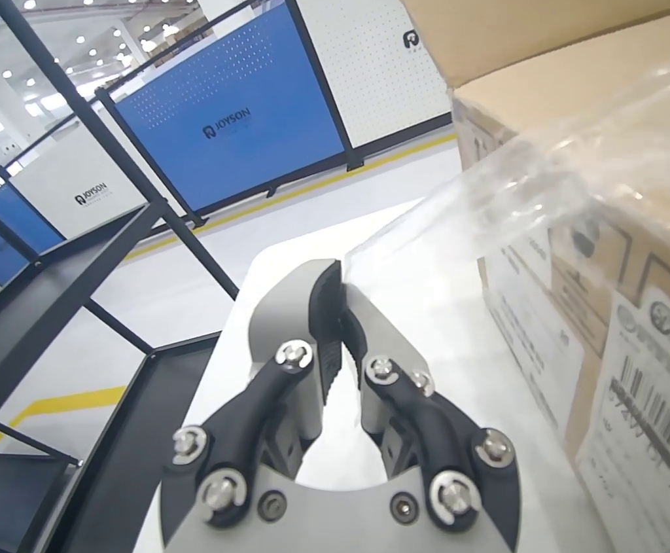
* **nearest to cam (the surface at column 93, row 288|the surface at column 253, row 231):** The surface at column 93, row 288
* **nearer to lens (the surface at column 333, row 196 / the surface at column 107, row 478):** The surface at column 107, row 478
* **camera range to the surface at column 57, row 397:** 1.54 metres
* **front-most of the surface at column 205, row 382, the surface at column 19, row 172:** The surface at column 205, row 382
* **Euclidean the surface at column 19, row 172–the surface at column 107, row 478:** 3.11 metres
